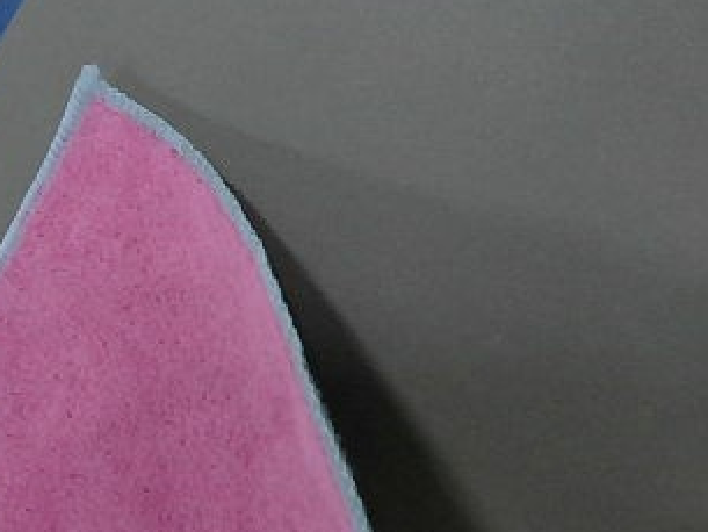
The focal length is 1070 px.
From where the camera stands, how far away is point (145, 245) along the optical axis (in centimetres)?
29.8

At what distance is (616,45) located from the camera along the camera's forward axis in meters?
0.247

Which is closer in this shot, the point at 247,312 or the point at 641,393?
the point at 641,393

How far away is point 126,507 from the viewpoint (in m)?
0.291

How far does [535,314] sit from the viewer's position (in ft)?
0.823

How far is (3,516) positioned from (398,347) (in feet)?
0.436

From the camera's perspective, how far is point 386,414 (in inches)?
10.46

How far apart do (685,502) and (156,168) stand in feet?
0.537

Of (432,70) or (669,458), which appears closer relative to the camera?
(669,458)

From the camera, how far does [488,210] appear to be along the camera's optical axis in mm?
258

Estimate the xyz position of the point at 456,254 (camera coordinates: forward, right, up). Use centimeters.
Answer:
(26.1, 2.5, 0.3)

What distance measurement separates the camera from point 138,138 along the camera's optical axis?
0.998 ft

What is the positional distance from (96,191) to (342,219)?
3.14 inches

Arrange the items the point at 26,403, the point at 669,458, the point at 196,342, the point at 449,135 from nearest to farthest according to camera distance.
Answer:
the point at 669,458
the point at 449,135
the point at 196,342
the point at 26,403

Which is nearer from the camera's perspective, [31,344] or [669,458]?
[669,458]

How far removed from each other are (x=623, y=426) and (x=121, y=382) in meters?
0.136

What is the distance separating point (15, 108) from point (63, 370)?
0.086 meters

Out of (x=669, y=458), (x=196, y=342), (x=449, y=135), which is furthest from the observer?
(x=196, y=342)

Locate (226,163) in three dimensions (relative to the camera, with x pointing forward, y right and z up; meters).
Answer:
(0.293, -0.035, 0.028)

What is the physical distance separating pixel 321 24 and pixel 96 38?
0.077 meters

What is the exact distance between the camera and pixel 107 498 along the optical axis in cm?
29.4

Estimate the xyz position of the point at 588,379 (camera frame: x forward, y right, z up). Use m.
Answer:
(0.244, 0.053, -0.026)

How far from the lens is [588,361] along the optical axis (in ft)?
0.802
